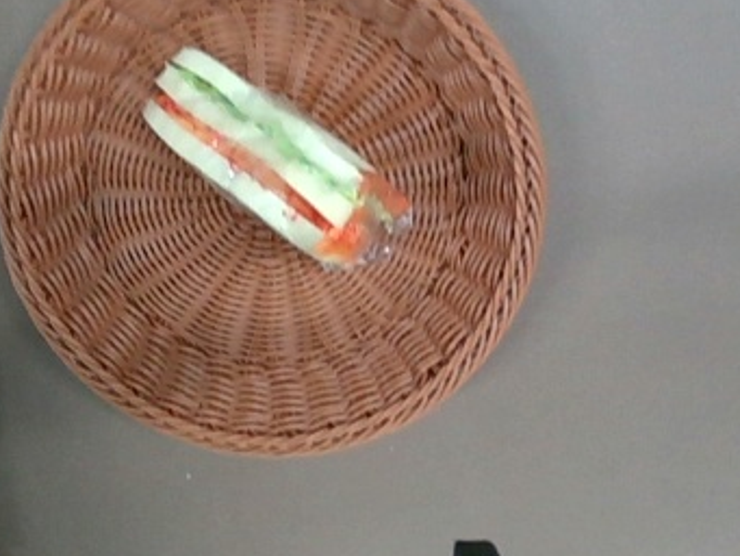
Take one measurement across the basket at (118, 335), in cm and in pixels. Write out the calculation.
Real size ≈ 29.1 cm
Edges: (8, 108), (535, 263)
Apparent size = √((535 - 8)² + (263 - 108)²) = 549 px
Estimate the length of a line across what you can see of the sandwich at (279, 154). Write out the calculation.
Real size ≈ 5.2 cm
Edges: (242, 206), (305, 120)
Apparent size = √((305 - 242)² + (206 - 120)²) = 107 px
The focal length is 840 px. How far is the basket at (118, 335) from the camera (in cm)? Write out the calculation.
Depth = focal length × real size / apparent size = 840 × 29.1 / 549 = 44.5 cm
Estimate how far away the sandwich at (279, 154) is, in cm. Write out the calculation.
Depth = focal length × real size / apparent size = 840 × 5.2 / 107 = 40.8 cm
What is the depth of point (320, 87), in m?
0.474
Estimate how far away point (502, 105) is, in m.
0.435
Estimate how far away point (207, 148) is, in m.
0.427
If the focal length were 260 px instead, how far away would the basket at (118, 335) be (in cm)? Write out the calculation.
Depth = focal length × real size / apparent size = 260 × 29.1 / 549 = 13.8 cm
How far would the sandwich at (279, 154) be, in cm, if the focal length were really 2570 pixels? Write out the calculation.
Depth = focal length × real size / apparent size = 2570 × 5.2 / 107 = 124.9 cm
